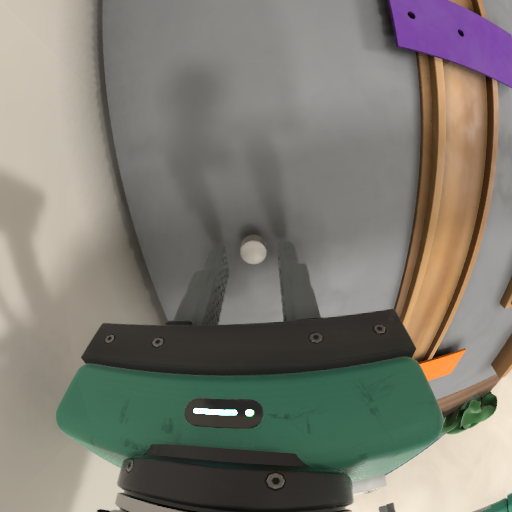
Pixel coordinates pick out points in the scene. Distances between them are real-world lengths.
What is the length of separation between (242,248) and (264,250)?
0.049 feet

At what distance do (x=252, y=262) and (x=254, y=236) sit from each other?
0.018 meters

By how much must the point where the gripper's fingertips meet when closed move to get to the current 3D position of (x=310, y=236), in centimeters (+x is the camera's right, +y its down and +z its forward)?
(4.1, -1.5, 0.8)

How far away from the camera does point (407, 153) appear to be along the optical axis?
13.9cm

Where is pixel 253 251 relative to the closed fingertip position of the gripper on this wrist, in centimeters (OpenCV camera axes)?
(0.0, -0.4, 0.1)

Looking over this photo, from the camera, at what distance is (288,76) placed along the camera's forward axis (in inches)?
4.76

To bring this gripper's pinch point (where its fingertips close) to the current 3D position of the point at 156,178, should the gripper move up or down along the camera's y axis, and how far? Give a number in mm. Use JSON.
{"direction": "up", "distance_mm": 54}

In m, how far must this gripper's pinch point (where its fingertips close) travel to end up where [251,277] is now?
0.031

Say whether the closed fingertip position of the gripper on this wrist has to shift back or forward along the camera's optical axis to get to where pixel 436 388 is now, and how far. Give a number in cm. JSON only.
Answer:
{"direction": "forward", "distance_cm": 13.2}

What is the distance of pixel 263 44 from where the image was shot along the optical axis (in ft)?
0.363

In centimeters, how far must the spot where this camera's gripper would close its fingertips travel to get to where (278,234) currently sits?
2.5

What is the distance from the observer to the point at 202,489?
0.028 metres

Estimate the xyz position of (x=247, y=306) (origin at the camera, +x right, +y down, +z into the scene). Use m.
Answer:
(-0.007, 0.043, 0.206)

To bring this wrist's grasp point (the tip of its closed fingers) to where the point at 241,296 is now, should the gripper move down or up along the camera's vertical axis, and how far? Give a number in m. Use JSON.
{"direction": "down", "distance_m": 0.033}

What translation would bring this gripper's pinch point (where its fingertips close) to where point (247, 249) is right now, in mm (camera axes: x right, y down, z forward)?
(-4, -5, 1)

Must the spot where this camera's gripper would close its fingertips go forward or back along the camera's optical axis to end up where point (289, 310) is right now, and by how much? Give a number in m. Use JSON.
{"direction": "back", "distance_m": 0.064}

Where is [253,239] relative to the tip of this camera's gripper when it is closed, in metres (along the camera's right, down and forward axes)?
(0.000, -0.012, 0.001)

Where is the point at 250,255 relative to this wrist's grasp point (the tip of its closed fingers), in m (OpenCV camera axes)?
(-0.002, -0.001, 0.003)

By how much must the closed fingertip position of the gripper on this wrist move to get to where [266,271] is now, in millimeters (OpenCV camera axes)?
(10, 11, 23)
